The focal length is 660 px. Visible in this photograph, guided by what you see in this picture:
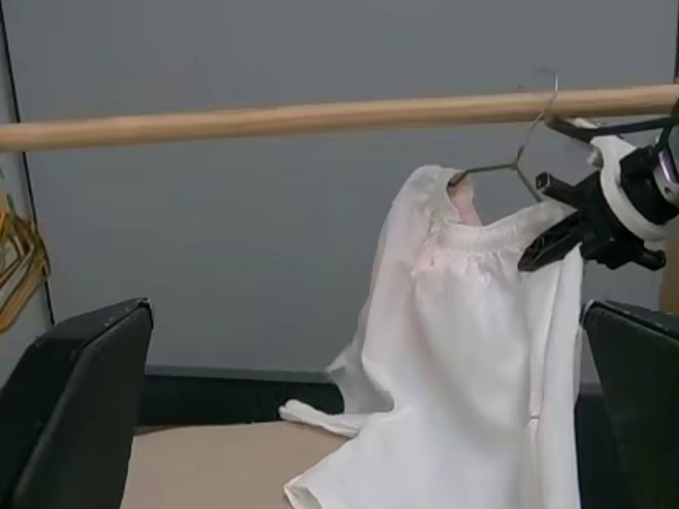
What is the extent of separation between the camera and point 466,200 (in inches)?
24.43

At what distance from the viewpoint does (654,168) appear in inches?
18.18

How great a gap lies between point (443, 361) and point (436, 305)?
2.03 inches

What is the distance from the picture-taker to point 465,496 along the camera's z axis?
51.3 centimetres

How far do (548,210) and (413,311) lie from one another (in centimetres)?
15.4

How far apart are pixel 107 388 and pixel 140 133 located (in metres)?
0.589

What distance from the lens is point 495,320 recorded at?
1.845 ft

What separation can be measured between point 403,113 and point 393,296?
17.8 cm

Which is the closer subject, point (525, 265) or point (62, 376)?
point (62, 376)

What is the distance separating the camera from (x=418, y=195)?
62.6cm

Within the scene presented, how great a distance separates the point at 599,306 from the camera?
10.4 centimetres

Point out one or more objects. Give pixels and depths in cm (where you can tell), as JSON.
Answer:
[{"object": "shorts", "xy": [471, 386], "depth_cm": 56.3}, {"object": "wooden rail", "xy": [270, 120], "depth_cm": 65.3}, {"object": "hanger", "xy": [511, 163]}]

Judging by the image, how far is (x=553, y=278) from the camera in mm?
531

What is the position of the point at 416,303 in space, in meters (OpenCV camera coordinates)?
(0.071, 0.047, 0.612)

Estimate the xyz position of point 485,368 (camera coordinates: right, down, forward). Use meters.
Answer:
(0.123, 0.098, 0.558)

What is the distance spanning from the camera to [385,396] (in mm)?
620

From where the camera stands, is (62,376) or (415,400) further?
(415,400)

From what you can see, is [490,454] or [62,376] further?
[490,454]
